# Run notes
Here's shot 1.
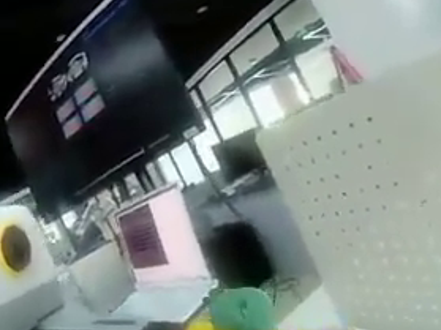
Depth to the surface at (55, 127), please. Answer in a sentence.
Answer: I'd say 75.5 centimetres.
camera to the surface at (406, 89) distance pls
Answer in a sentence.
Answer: The camera is 27.9 centimetres from the surface at (406, 89).
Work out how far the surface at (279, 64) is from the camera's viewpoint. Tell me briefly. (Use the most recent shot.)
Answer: 422.1 centimetres, roughly.
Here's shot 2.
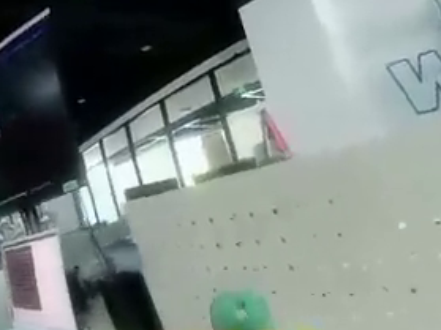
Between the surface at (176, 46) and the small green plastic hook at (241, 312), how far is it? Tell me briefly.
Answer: Close to 380.7 centimetres.
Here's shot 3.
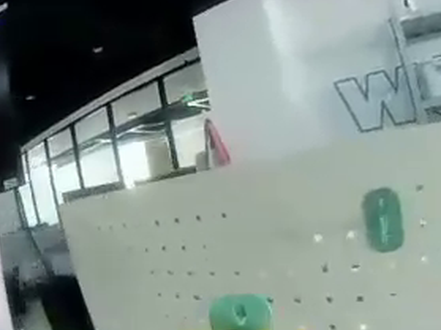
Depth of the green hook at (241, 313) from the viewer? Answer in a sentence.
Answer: The green hook at (241, 313) sits about 11.8 centimetres away.
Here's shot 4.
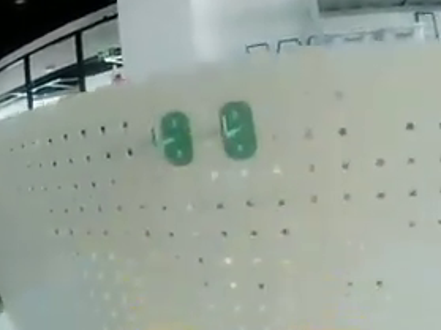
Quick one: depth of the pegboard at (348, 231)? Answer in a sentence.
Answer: The pegboard at (348, 231) sits about 24.4 centimetres away.
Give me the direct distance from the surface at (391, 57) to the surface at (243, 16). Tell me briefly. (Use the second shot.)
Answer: Estimated: 139.4 centimetres.
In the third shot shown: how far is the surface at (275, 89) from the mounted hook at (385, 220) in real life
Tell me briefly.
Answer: Looks like 252.4 centimetres.
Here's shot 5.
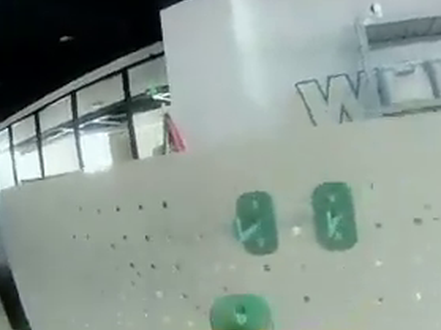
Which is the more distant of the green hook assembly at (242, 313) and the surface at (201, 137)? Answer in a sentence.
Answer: It's the surface at (201, 137).
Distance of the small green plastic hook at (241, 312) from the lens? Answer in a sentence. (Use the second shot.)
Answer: It's roughly 12.2 centimetres from the lens.
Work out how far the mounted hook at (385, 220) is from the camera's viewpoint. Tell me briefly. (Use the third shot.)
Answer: About 20.4 centimetres from the camera.
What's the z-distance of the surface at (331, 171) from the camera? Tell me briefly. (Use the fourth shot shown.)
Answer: Somewhere near 23.9 centimetres.
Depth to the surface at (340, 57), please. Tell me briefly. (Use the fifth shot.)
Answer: 247.2 centimetres or so.
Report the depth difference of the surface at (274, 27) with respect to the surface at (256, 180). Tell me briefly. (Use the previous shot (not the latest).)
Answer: Roughly 231.9 centimetres farther from the camera.
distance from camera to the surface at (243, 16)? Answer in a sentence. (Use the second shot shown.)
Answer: The depth is 293.4 centimetres.
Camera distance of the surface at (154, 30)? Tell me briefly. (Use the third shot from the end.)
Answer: 321.7 centimetres from the camera.
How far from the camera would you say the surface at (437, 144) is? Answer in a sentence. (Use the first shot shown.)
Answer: The camera is 27.4 centimetres from the surface at (437, 144).
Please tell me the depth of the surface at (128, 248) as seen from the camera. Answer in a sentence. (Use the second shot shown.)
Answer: It's about 277.7 centimetres away.
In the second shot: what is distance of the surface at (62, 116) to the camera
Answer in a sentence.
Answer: It's about 52.4 centimetres away.
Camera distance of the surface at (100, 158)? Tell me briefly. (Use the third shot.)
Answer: Maybe 508.3 centimetres.
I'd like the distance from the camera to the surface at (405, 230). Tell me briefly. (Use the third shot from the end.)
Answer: Looks like 19.7 centimetres.
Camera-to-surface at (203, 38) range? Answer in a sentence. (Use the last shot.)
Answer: It's 274.7 centimetres away.
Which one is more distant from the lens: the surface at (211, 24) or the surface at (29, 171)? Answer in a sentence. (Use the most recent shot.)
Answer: It would be the surface at (29, 171).
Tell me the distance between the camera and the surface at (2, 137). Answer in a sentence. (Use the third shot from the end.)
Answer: It's about 48.6 centimetres away.
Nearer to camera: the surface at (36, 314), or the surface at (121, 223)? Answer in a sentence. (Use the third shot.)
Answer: The surface at (121, 223) is nearer the lens.
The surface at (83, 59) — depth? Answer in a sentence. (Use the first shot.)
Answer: I'd estimate 67.0 centimetres.
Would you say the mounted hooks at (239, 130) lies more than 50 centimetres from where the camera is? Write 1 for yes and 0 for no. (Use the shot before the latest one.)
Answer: 0
